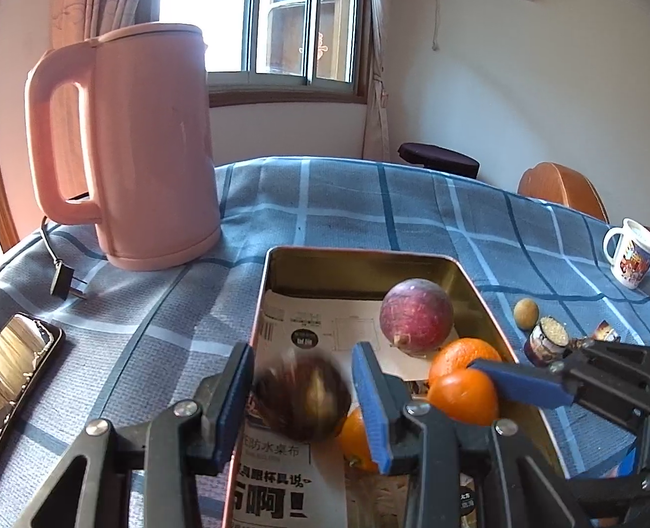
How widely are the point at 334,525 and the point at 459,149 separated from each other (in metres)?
2.624

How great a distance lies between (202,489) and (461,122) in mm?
2649

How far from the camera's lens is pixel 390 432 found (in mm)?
71

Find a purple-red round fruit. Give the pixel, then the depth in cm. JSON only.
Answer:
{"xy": [415, 316], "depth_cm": 17.9}

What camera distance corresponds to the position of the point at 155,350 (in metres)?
0.172

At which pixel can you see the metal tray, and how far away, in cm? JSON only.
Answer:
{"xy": [360, 256], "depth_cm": 22.9}

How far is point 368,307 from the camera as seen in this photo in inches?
9.52

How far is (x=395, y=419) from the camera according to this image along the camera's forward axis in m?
0.074

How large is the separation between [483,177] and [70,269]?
2.649 metres

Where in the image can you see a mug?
[631, 252]

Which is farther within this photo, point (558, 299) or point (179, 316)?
point (558, 299)

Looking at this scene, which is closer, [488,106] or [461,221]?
[461,221]

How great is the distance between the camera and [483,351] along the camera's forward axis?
6.02 inches

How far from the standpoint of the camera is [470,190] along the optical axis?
0.401m

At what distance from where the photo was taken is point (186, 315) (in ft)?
0.678

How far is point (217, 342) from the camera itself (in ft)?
0.637

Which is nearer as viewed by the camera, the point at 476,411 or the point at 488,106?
the point at 476,411

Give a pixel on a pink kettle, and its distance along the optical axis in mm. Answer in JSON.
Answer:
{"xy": [137, 142], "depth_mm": 208}

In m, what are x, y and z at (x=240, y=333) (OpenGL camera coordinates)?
(-0.059, -0.049, -0.205)

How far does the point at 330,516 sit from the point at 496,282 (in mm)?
274

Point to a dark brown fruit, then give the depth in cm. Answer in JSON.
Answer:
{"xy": [301, 403], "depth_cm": 9.4}

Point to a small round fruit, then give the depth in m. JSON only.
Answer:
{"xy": [525, 314], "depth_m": 0.229}

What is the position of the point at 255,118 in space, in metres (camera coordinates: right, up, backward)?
(-0.308, 0.677, -1.268)
